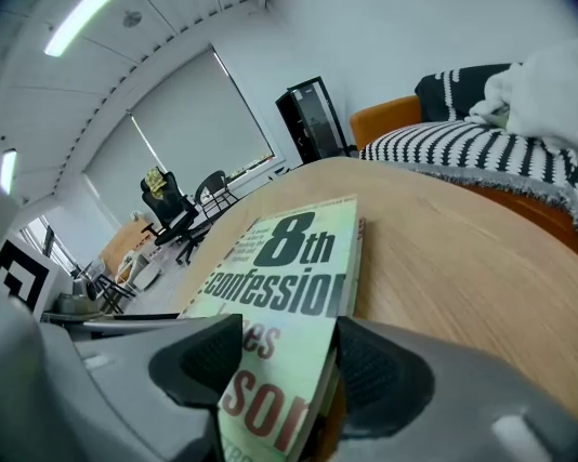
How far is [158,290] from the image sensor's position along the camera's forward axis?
1.56m

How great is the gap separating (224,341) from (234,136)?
2.84 m

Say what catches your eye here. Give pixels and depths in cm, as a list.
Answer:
- book (288, 272): 11.8 cm

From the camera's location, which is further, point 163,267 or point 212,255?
point 163,267

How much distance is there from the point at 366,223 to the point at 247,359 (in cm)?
18.6

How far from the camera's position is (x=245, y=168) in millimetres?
2567

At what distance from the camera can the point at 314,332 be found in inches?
3.18

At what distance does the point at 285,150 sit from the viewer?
2.39 metres

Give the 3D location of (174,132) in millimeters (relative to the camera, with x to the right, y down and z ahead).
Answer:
(-1806, -1572, 2075)

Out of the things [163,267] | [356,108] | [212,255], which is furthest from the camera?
[163,267]

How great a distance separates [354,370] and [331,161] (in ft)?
1.73

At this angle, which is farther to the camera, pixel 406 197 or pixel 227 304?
pixel 406 197

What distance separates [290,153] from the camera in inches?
94.67

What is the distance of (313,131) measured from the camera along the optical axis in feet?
5.47

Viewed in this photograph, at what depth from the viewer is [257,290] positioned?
119 mm

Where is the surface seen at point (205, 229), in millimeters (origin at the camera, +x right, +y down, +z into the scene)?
(-1170, -19, 2143)

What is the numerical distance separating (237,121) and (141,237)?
2.65 metres

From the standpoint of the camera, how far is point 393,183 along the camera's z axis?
0.23 meters
